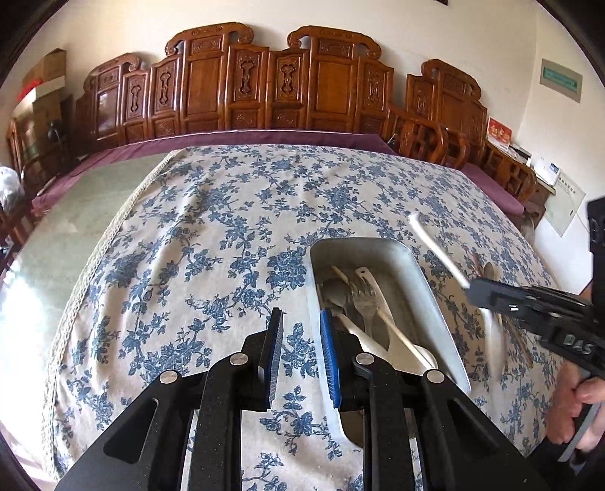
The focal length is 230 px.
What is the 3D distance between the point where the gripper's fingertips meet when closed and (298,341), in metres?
0.105

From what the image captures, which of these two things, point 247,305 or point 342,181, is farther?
point 342,181

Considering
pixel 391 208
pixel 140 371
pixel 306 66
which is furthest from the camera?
pixel 306 66

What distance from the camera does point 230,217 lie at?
347 mm

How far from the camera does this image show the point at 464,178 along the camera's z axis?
2.086 ft

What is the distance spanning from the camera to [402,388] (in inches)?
2.64

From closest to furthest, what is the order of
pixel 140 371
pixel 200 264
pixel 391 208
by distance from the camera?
1. pixel 140 371
2. pixel 200 264
3. pixel 391 208

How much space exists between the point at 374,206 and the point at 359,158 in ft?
0.782

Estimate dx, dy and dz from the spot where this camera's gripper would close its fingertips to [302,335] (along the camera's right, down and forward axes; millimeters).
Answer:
(0, 45, 98)

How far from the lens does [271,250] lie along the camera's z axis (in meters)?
0.308

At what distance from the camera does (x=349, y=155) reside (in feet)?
1.938

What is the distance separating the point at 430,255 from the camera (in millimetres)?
333

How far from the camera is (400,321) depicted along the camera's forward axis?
24.5 centimetres

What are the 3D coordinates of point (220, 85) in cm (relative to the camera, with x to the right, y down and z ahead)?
(-44.1, -92.6, 94.4)

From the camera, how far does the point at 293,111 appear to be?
1070 mm

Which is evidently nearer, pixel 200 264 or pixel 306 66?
pixel 200 264

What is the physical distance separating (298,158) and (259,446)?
0.565m

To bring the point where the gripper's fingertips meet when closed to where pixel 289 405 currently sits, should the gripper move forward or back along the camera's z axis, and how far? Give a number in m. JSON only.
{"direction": "forward", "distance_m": 0.046}

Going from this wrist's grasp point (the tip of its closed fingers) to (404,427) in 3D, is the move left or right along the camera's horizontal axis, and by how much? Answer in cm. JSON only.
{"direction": "right", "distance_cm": 2.8}

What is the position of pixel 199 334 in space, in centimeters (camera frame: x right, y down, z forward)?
(-10.6, 8.0, 21.6)

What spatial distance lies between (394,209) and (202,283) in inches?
14.09

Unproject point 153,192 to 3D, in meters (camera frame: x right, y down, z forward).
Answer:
(-0.309, -0.135, 0.400)

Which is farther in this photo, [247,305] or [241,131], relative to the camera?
[241,131]

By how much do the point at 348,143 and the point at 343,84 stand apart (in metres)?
0.412

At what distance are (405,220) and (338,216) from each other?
0.130 m

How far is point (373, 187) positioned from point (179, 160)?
481 millimetres

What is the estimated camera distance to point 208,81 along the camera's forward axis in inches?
36.25
